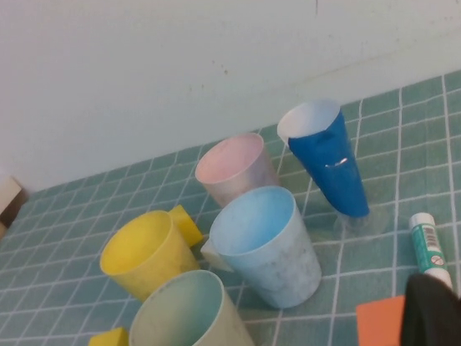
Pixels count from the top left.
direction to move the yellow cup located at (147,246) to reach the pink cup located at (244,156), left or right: right
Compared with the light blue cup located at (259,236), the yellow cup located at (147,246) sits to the left in the photo.
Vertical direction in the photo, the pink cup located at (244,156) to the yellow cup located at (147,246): down.
